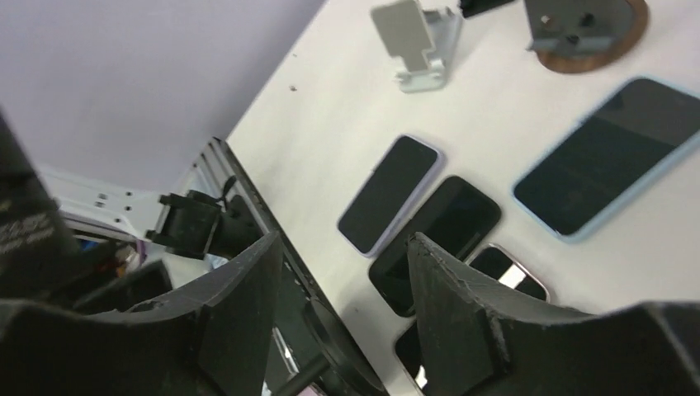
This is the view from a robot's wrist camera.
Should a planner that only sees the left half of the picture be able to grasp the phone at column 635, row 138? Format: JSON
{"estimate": "no"}
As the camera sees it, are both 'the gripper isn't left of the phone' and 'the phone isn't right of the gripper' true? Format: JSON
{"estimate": "no"}
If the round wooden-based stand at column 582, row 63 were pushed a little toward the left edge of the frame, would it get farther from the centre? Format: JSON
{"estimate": "no"}
